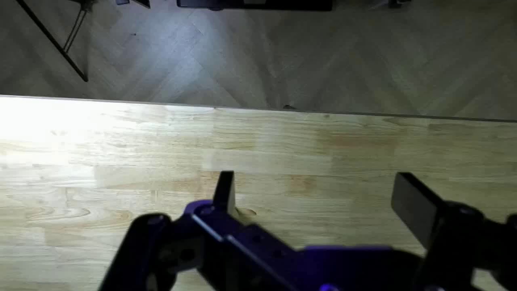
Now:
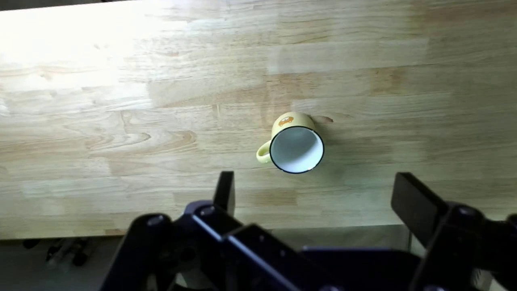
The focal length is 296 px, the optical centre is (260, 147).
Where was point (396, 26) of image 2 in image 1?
[306, 145]
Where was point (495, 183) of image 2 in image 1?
hidden
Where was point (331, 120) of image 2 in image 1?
[254, 213]
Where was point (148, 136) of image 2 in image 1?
[88, 211]
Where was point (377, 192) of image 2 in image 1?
hidden
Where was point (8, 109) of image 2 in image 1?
out of view
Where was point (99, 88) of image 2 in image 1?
[49, 166]
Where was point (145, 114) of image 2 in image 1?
[88, 193]
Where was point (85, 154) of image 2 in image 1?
[23, 223]
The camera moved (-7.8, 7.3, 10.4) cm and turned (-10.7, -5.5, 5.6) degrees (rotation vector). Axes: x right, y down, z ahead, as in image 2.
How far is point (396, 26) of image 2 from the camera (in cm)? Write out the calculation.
Same point in image 1: (306, 145)
Lens distortion: small
With the camera's turn undone = (306, 145) rotated by (10.7, 5.5, -5.6) degrees = (334, 82)
Disparity in x = 334 - 396 = -62 px
Pixels from centre = 334 - 260 = 74 px
Depth = (focal length * move right - pixels from centre * move ahead) / disparity = (296 * (-7.8) - 74 * 10.4) / (-62) = (-2308.8 - 769.6) / (-62) = -3078.4 / (-62) = 49.7 cm
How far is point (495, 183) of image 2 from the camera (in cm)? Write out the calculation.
Same point in image 1: hidden, so can't triangulate
Depth ~ 64.0 cm
